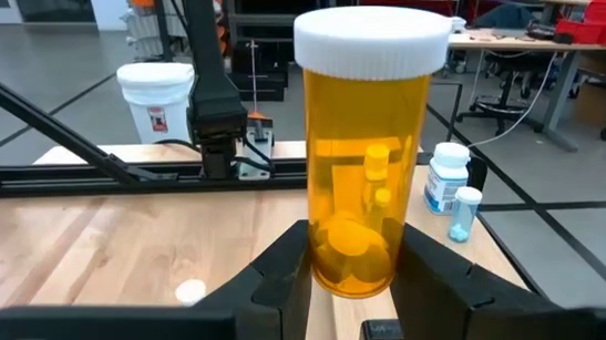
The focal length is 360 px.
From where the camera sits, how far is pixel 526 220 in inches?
73.61

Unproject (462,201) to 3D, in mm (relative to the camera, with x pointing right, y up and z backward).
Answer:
(172, -33, -382)

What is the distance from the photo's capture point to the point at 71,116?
3032 millimetres

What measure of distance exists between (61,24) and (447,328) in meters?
7.005

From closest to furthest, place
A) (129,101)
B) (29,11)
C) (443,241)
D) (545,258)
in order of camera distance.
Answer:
1. (443,241)
2. (545,258)
3. (129,101)
4. (29,11)

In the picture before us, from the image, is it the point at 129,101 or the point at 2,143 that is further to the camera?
the point at 2,143

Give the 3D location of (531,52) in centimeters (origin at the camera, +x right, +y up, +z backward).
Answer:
(175.3, 90.3, -269.2)

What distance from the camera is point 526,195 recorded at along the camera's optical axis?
2.084m

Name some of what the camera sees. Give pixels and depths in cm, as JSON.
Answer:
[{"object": "orange bottle", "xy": [371, 148], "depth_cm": 7.3}]

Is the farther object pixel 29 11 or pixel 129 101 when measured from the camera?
pixel 29 11

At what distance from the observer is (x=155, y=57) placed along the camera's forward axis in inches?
98.50

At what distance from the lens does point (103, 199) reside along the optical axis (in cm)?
56.4

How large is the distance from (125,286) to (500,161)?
8.578 ft

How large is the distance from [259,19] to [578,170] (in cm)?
313.3

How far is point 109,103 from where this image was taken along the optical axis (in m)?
3.310

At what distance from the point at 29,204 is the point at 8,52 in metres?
5.556

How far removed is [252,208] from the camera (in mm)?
542

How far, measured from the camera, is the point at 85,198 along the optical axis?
1.861 feet
